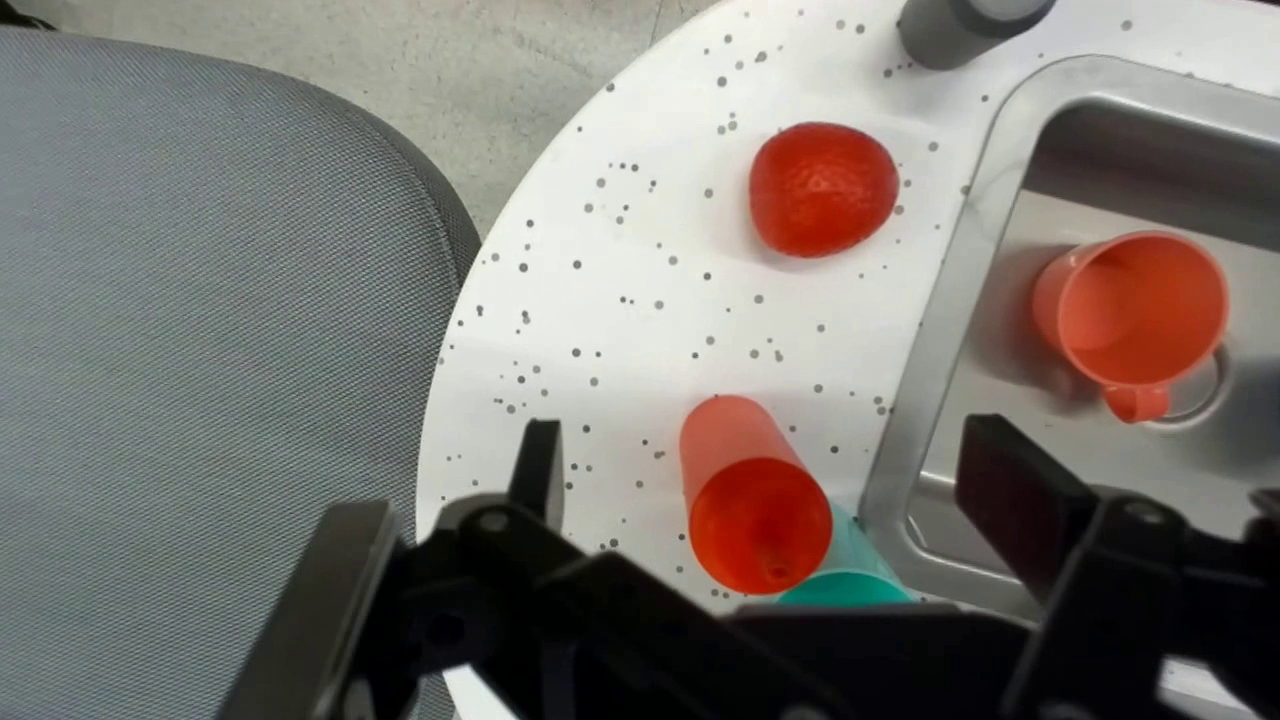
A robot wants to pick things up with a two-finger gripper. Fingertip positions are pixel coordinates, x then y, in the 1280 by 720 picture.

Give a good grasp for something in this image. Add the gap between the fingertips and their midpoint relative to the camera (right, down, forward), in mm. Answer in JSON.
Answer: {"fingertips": [[788, 93], [846, 282]], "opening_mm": 63, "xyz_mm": [58, -55, 236]}

